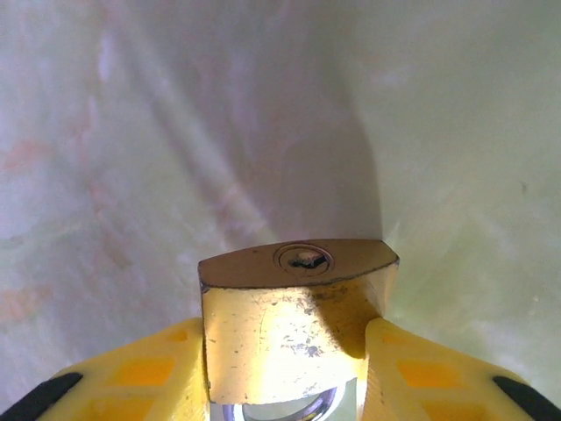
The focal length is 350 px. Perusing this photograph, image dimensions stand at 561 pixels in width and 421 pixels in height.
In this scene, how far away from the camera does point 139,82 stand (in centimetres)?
11.0

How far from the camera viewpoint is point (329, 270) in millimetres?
79

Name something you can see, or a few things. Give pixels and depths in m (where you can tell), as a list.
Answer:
- keyhole [303,258]: 0.085 m
- brass padlock [289,307]: 0.075 m
- shackle [282,410]

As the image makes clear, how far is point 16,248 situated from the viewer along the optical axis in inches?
8.33

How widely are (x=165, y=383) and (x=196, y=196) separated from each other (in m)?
0.066

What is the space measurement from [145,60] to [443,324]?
116 millimetres

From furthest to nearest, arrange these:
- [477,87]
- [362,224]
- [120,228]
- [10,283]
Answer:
[10,283], [120,228], [362,224], [477,87]

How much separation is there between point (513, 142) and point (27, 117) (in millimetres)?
179

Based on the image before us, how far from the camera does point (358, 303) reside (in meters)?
0.080

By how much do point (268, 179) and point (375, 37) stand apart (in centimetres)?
4.6

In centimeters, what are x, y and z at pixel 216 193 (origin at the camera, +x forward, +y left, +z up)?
(11.2, 2.1, 0.5)

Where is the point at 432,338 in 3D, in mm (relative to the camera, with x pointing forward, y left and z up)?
(94, -42, -35)

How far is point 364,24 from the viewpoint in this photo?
0.240ft

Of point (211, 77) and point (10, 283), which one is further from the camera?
point (10, 283)

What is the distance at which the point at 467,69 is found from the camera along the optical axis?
2.65 inches

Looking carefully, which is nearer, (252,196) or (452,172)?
(452,172)

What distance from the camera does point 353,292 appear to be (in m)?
0.078

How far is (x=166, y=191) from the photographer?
124mm
